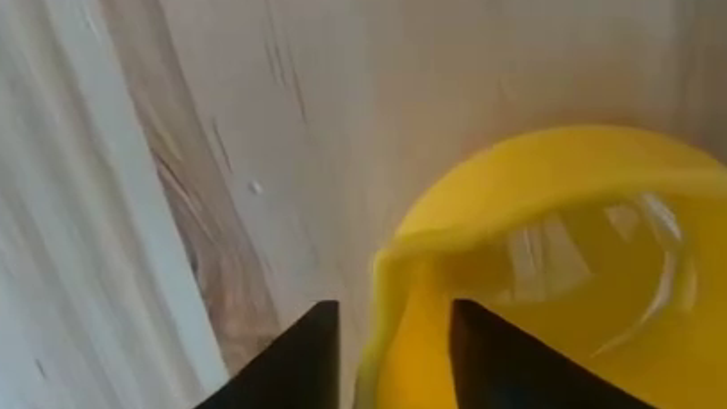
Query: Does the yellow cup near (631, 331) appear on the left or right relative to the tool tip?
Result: Should be right.
